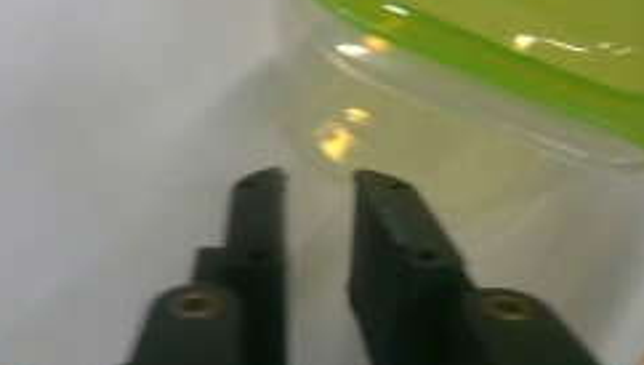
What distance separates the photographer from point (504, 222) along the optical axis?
15.1 cm

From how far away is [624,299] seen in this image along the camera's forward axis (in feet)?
0.481

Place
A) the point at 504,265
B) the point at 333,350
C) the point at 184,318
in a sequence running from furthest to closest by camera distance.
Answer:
the point at 504,265 > the point at 333,350 > the point at 184,318

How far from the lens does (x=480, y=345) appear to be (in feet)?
0.225

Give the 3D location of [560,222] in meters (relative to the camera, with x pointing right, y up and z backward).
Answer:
(0.062, -0.011, -0.155)

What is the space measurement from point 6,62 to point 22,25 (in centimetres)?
1.3

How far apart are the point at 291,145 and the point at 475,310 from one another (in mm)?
82

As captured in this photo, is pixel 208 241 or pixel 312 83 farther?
pixel 312 83

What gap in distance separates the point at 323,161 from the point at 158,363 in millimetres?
91

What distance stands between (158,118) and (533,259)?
100 mm

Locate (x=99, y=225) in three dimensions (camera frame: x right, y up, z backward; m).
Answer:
(-0.050, -0.009, -0.125)

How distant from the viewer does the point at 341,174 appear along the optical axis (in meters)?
0.147

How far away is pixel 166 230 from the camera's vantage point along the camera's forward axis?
12.8 cm

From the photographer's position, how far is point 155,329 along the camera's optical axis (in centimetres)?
6.8

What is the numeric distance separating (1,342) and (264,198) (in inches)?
2.40

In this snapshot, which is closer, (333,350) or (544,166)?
(333,350)

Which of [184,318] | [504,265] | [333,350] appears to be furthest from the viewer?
[504,265]

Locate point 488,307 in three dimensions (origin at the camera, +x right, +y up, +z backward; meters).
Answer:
(0.022, -0.016, -0.076)

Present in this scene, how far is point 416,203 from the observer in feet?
0.322

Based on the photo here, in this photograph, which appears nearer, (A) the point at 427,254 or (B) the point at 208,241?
(A) the point at 427,254

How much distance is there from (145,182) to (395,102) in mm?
71

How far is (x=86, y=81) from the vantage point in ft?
0.473

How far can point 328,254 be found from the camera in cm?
13.4
